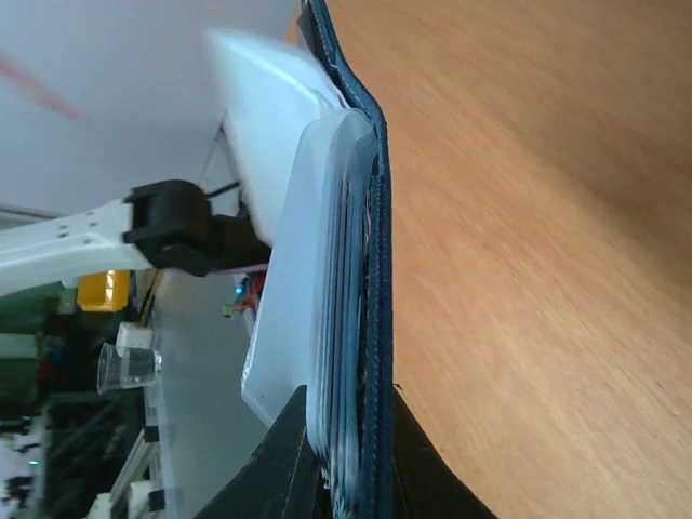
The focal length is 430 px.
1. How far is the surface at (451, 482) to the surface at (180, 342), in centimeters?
74.8
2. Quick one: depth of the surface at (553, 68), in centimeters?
25.3
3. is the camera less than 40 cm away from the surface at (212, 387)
no
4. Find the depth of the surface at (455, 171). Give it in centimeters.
30.3
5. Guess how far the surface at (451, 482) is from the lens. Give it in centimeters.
5.5
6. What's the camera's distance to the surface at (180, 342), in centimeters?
73.1
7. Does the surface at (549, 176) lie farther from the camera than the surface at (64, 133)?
no
